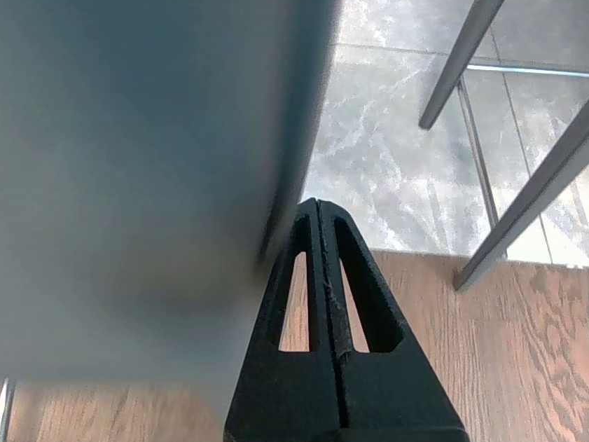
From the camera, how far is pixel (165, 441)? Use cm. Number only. 70.4
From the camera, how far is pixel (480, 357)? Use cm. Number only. 81.9
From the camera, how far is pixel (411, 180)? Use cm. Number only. 101.1
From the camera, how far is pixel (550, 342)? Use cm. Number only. 84.3
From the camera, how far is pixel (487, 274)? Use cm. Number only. 91.1
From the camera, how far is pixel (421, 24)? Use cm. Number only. 130.5
